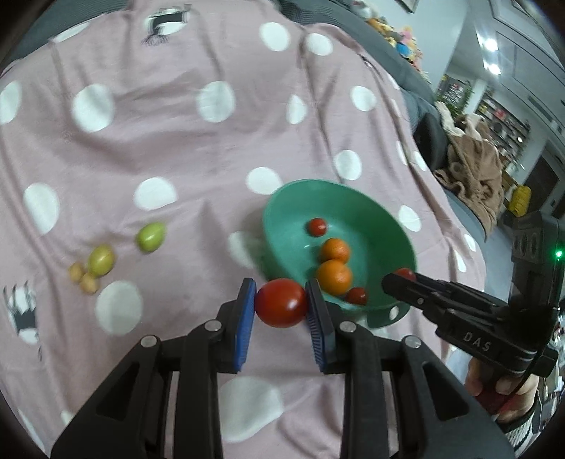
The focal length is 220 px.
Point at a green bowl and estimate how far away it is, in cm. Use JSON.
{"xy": [290, 212], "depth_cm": 31.0}
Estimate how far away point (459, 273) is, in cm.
36.5
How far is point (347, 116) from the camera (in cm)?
44.2
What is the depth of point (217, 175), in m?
0.36
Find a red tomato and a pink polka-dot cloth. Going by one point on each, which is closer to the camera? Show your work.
Red tomato: at (281, 303), depth ≈ 10.7 cm
Pink polka-dot cloth: at (177, 141), depth ≈ 28.9 cm
Depths: 10.7 < 28.9
Closer: red tomato
